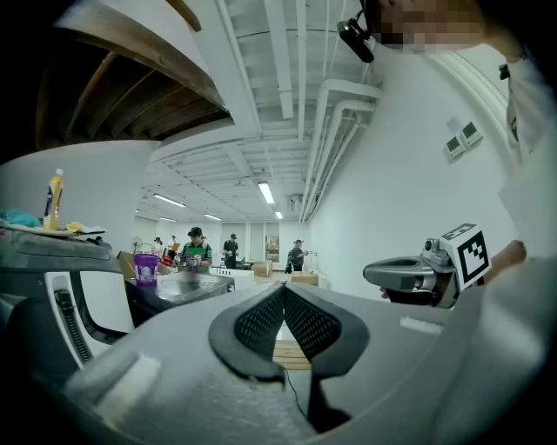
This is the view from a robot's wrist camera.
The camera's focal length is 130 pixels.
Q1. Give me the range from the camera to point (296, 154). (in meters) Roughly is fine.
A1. Looks like 2.05 meters.

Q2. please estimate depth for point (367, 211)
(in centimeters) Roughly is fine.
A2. Point (367, 211) sits about 124 centimeters away.

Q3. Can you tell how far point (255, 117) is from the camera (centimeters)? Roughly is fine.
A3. Depth: 113 centimeters.

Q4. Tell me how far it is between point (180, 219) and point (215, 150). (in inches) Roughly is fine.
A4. They're about 155 inches apart.

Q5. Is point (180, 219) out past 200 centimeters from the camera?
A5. Yes.

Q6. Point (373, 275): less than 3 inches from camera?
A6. No.

